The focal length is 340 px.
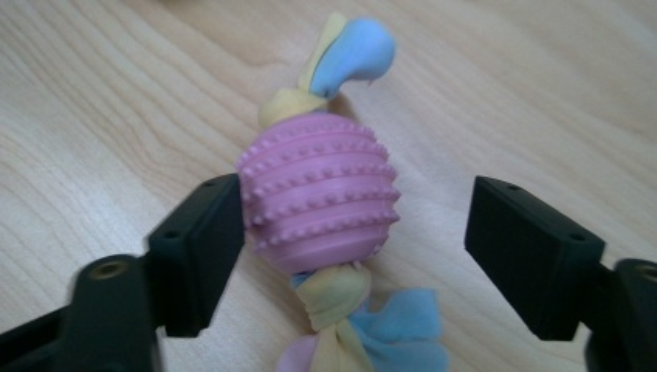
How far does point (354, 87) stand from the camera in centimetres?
16.2

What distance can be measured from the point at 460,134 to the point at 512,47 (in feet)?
0.188

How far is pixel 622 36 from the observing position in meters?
0.179

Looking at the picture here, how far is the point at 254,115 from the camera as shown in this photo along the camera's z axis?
15.5 cm

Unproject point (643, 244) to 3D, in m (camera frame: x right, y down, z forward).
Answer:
(0.149, 0.028, 0.158)

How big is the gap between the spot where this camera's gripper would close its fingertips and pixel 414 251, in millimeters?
52

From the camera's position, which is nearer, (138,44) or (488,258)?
(488,258)

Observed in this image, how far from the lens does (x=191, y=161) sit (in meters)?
0.149

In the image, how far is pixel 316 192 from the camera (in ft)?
0.330

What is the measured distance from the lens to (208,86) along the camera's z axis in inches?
6.14

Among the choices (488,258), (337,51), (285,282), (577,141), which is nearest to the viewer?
(488,258)

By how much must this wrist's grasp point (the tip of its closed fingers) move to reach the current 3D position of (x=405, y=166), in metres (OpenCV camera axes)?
(0.027, -0.015, 0.044)

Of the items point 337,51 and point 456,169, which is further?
point 456,169

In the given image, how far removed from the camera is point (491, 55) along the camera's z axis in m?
0.171

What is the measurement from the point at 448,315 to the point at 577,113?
12.0 centimetres

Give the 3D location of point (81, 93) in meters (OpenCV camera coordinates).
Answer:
(-0.111, -0.041, 0.151)

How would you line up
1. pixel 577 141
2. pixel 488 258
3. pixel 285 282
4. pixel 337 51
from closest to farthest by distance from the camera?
pixel 488 258
pixel 337 51
pixel 285 282
pixel 577 141

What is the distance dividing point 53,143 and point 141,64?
0.051 meters

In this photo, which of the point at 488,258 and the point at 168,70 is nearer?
the point at 488,258

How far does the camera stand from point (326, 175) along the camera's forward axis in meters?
0.101

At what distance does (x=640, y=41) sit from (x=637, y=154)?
0.211 ft

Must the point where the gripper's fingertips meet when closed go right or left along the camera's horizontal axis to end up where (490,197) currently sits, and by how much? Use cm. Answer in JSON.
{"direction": "right", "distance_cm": 3.5}

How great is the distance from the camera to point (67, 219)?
0.461 ft

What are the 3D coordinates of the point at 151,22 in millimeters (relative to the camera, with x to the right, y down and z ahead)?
(-84, -78, 159)

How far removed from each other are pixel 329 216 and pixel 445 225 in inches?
2.94

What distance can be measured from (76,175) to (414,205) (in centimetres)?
14.8

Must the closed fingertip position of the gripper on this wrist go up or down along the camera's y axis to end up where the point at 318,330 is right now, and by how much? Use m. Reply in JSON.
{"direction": "down", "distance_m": 0.042}
